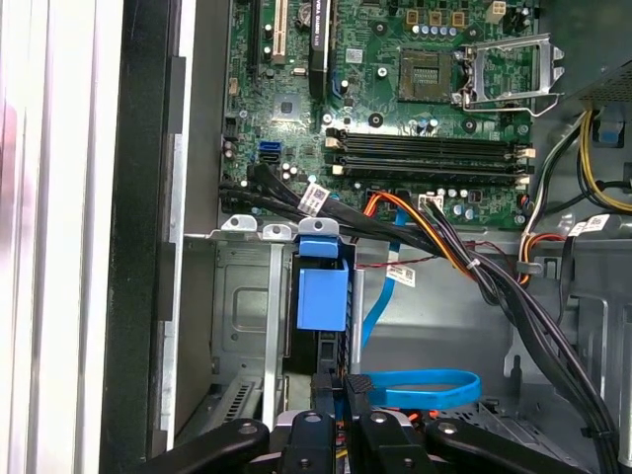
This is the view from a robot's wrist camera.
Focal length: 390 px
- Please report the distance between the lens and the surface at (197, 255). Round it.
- About 0.26 m
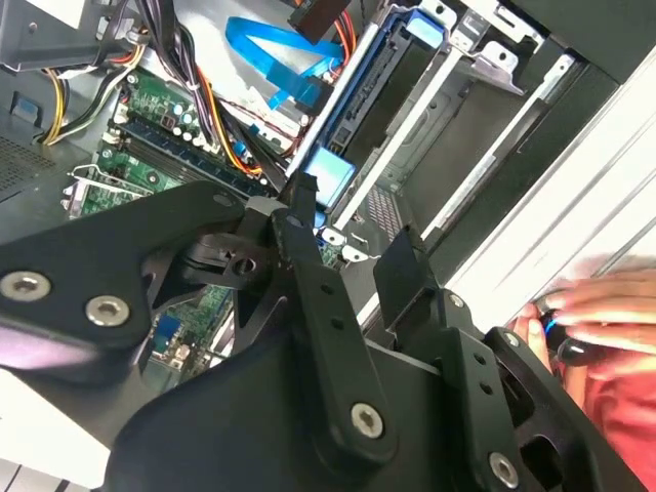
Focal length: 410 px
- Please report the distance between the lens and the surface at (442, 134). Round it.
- About 0.35 m
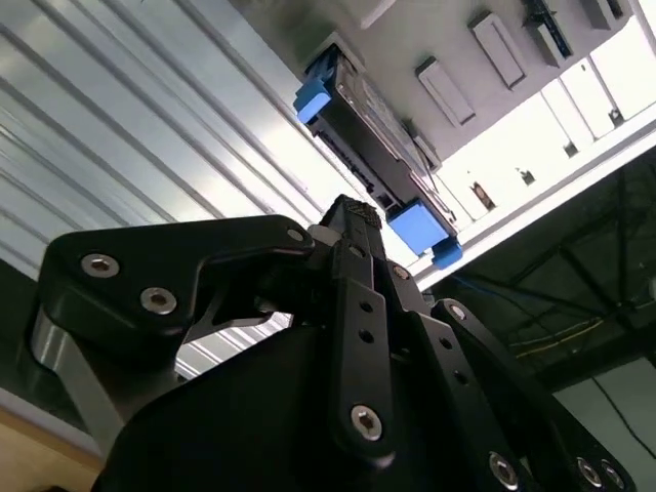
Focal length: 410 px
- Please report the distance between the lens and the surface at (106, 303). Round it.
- About 0.07 m
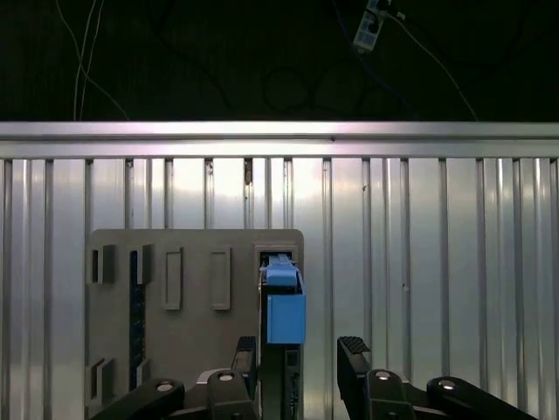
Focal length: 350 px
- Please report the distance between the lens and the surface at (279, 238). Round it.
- About 0.34 m
